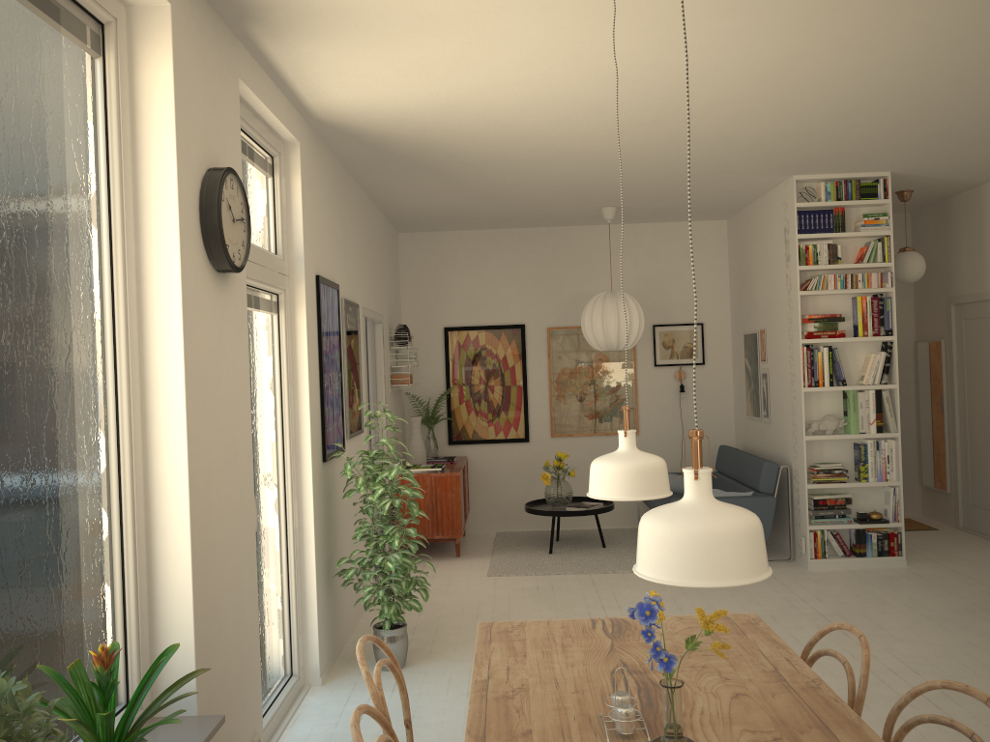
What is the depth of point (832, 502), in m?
6.38
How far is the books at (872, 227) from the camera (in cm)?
641.0
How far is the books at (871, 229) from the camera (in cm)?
641.2
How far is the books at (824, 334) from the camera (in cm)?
640.5
